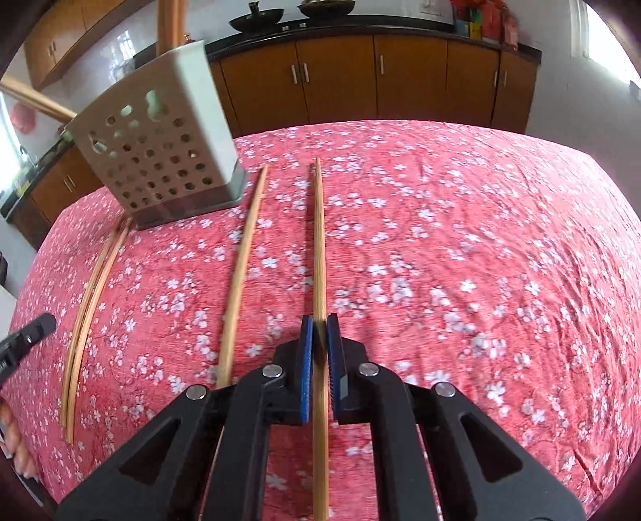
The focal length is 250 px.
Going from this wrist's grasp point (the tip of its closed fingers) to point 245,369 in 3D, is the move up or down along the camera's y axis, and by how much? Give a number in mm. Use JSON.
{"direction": "down", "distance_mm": 22}

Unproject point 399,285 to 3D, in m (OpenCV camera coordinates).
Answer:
(0.047, 0.015, 0.141)

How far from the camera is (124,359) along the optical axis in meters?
0.127

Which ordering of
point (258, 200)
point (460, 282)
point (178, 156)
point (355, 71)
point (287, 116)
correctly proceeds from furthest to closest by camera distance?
point (287, 116) → point (355, 71) → point (258, 200) → point (178, 156) → point (460, 282)

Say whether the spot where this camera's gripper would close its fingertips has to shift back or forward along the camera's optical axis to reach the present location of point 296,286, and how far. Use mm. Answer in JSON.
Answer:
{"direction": "forward", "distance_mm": 21}

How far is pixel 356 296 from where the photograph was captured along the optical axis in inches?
5.54

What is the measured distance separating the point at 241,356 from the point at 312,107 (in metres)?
1.323

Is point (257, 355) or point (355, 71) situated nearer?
point (257, 355)

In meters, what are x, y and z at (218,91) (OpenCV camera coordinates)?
(-0.521, -0.869, 0.981)

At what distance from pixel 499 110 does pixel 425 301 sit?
5.668ft

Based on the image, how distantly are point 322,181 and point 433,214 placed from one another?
0.098 metres

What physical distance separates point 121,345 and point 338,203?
205 millimetres

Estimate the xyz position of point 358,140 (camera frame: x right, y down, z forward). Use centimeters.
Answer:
(4.3, -13.4, 25.2)

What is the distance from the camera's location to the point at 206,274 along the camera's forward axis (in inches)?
6.45

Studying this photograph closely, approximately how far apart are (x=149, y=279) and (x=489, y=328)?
245mm

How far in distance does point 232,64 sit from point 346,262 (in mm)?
1279

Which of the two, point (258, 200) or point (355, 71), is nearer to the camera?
point (258, 200)

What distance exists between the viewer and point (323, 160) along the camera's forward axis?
0.761ft

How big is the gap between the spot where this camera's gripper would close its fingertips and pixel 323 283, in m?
0.028

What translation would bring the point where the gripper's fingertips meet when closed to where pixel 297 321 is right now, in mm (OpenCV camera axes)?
(-14, -3, 7)

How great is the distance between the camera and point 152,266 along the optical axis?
177 millimetres

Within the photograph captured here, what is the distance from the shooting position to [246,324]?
0.138 meters

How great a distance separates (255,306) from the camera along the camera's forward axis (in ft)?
0.473

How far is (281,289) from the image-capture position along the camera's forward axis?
5.90 inches

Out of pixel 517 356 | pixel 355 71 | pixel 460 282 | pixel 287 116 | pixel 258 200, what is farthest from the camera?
pixel 287 116

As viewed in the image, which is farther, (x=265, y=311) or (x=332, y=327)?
(x=265, y=311)

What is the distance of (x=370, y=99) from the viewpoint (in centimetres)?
109.8
